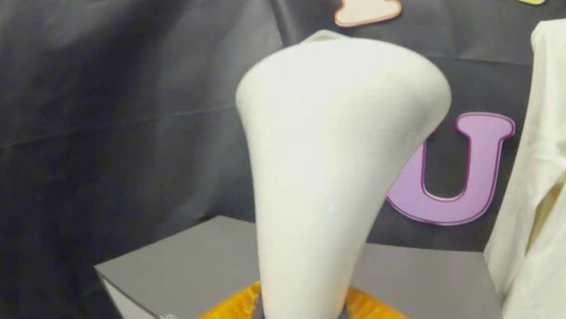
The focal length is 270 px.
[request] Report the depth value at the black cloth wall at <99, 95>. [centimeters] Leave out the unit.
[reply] 51.8
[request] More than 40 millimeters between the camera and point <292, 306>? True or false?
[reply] true
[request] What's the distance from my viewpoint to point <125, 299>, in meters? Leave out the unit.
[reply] 0.280
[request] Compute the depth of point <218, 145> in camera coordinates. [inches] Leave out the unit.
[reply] 27.0
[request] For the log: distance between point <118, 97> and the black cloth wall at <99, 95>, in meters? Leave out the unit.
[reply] 0.049
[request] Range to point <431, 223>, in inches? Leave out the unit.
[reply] 21.8
